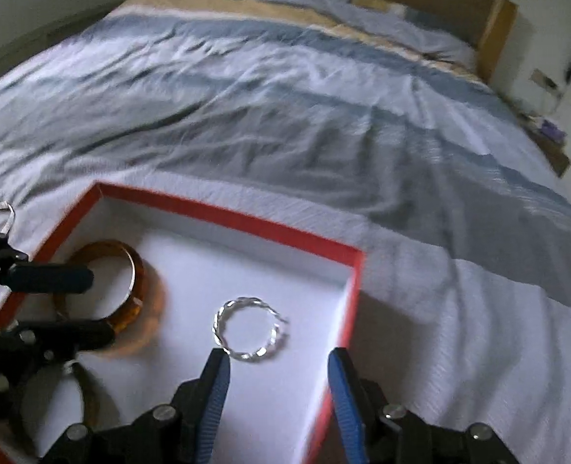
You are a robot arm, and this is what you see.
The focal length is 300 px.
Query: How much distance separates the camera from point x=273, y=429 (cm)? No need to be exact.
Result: 14
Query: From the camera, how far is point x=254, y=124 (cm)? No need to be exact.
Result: 33
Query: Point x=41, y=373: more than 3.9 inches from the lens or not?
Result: Yes
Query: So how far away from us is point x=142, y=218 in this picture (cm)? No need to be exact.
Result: 21
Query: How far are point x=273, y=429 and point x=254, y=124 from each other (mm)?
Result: 306
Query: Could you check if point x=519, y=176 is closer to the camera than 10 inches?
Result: No
